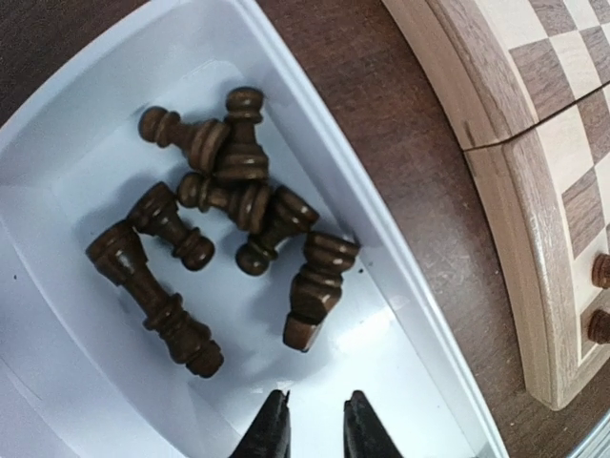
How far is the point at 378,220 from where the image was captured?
70 mm

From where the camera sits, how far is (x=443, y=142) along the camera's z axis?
11.2 centimetres

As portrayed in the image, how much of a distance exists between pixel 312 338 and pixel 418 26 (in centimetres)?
11.2

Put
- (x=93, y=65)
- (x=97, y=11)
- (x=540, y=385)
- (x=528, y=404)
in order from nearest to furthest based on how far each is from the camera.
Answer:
1. (x=93, y=65)
2. (x=97, y=11)
3. (x=540, y=385)
4. (x=528, y=404)

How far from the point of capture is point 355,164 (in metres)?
0.066

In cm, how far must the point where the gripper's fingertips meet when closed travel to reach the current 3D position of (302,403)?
2.2

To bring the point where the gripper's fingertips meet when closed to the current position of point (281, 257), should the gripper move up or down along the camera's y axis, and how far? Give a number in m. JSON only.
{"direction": "up", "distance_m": 0.047}

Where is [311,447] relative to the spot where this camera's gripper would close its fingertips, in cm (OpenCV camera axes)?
(-0.2, 3.5, 2.2)

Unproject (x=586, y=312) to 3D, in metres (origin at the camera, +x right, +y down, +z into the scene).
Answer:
(0.127, 0.034, 0.110)

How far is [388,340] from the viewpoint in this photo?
11.7 centimetres

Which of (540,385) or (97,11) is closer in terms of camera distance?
(97,11)

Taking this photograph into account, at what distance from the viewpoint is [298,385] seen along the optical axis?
11.1 centimetres

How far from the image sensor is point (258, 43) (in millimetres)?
60

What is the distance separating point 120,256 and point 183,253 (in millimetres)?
19

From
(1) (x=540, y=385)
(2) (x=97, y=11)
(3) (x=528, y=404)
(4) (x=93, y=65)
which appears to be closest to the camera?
(4) (x=93, y=65)

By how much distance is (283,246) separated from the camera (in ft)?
0.343

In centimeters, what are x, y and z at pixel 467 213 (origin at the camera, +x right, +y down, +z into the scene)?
(6.1, -1.0, 11.8)

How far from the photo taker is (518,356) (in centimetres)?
13.5

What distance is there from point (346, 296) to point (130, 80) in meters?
0.097

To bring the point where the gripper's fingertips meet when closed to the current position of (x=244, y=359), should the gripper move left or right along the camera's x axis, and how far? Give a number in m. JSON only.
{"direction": "left", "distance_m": 0.025}

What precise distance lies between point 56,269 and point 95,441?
85mm

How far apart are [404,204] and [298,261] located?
0.043 m

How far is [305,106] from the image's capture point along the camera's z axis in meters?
0.063

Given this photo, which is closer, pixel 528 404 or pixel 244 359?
pixel 244 359

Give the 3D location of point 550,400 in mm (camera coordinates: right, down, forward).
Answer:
(121, 83, 119)

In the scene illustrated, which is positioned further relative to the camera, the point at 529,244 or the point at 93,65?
the point at 529,244

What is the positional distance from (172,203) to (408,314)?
0.253 feet
